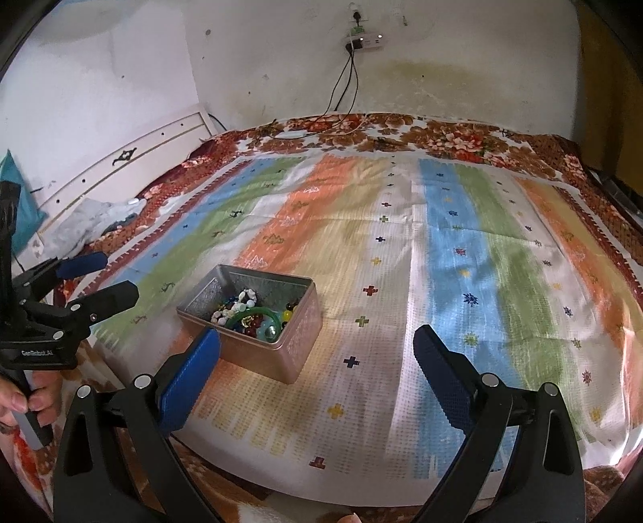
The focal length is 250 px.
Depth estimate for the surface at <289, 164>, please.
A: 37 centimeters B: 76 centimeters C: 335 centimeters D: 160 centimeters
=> B
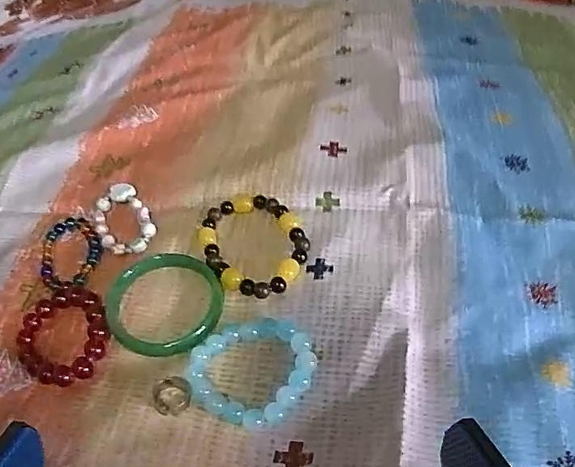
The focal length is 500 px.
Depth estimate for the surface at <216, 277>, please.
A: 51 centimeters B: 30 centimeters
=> B
